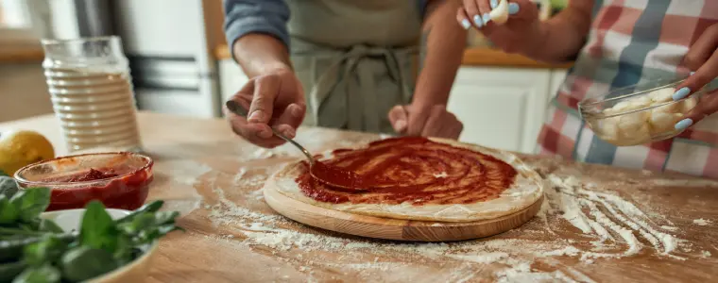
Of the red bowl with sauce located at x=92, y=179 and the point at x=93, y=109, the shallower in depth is the red bowl with sauce located at x=92, y=179.
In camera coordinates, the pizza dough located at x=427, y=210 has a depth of twenty-two inches.
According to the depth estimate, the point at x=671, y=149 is thirty inches from the camera.
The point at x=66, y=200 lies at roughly twenty-one inches from the camera.
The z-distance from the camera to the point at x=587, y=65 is thirty-four inches.
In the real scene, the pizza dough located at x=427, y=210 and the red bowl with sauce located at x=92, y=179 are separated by fourteen inches, point to point.
